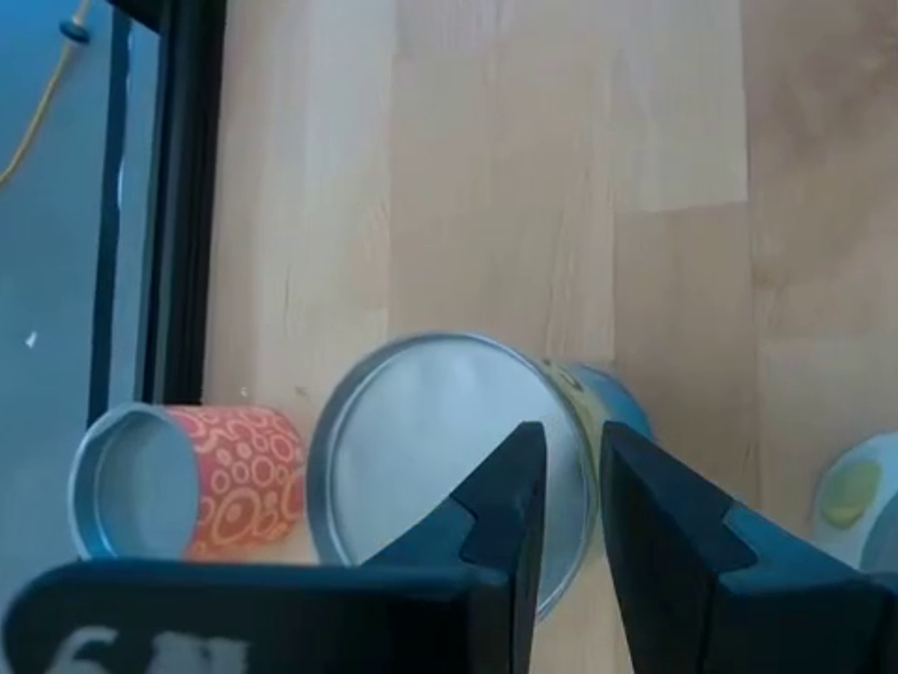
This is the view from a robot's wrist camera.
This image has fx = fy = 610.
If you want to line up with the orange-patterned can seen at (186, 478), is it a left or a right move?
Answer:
Left, judging by the image.
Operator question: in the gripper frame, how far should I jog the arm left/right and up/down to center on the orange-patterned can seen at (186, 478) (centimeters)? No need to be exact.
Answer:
Shift 12 centimeters left and 6 centimeters down.
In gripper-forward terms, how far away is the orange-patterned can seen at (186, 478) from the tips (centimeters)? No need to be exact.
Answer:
8 centimeters from the fingertips.
